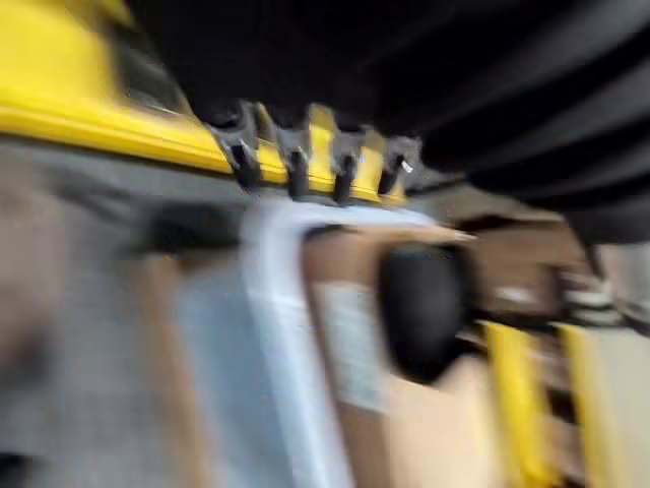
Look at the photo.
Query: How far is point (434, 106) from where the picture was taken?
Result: I'd estimate 6.2 cm.
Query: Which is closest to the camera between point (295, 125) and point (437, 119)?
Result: Point (437, 119) is in front.
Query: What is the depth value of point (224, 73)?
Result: That's 7.0 cm.
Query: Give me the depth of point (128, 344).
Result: Around 59.7 cm.
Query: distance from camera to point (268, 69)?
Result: Point (268, 69) sits about 6.6 cm away.
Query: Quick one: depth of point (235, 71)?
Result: About 6.9 cm from the camera.
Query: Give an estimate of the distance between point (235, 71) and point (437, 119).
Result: Best guess: 4.4 cm.
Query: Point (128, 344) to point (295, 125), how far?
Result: I get 64.2 cm.
